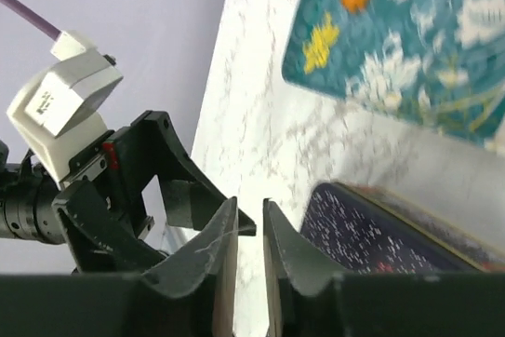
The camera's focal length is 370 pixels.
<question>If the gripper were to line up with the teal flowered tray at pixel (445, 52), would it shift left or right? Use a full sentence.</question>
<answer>With the gripper as reference, the teal flowered tray sits to the right.</answer>
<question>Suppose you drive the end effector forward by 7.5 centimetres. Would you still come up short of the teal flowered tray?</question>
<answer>Yes</answer>
